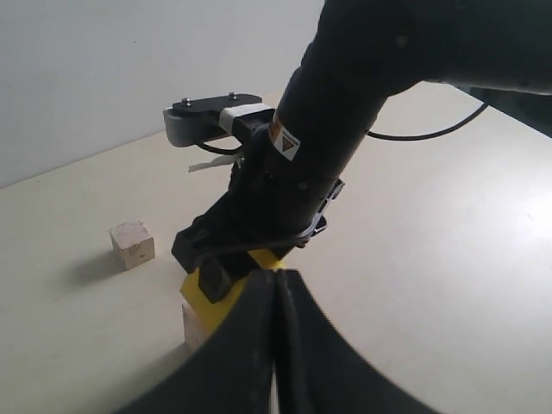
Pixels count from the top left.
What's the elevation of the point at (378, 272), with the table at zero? It's 0.0 centimeters up.
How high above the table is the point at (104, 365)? Its height is 0.0 centimeters.
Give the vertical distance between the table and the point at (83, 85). Its height is 12.1 centimeters.
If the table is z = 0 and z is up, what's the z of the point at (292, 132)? It's 29.6 centimeters up.
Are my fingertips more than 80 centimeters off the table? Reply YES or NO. NO
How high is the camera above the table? The camera is at 45.3 centimeters.
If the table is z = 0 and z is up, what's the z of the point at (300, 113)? It's 31.0 centimeters up.
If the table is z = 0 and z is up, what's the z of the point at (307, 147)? Its height is 29.0 centimeters.
